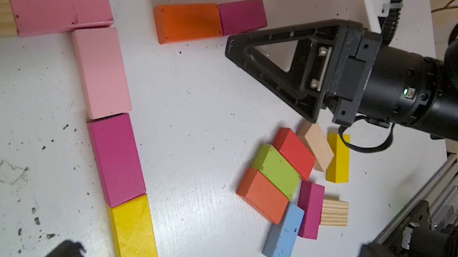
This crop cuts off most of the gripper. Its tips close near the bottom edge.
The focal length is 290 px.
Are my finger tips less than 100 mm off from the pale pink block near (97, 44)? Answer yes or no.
no

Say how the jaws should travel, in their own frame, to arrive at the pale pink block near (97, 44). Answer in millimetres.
91 to the left / 25 up / 138 forward

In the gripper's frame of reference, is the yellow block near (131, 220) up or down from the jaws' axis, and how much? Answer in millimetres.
91 down

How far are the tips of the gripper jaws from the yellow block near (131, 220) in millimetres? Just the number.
147

